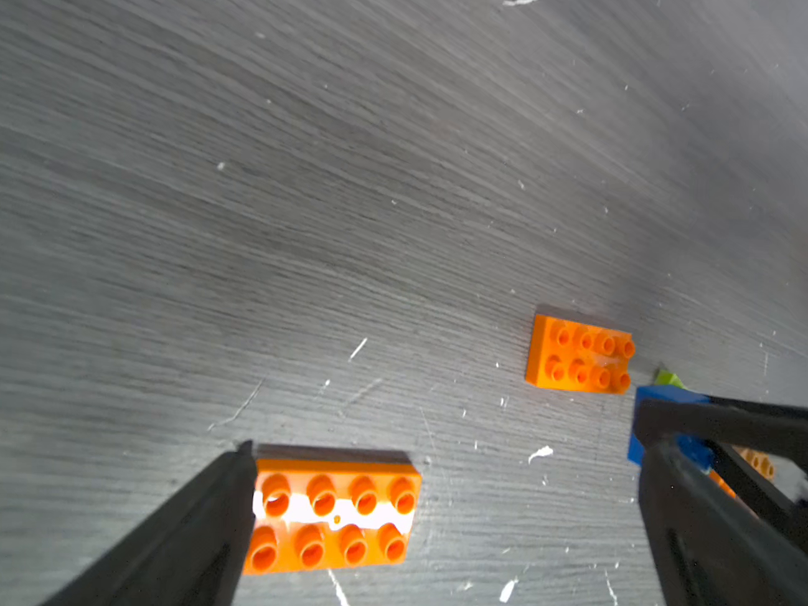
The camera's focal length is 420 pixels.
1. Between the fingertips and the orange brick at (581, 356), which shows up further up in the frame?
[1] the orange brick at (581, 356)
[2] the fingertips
[1]
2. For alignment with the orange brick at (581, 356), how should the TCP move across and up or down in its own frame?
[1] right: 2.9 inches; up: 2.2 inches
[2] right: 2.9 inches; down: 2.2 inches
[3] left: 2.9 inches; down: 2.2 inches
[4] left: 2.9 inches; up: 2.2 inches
[2]
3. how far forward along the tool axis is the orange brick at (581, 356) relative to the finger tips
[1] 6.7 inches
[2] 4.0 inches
[2]
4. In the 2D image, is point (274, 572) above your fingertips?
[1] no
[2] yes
[1]
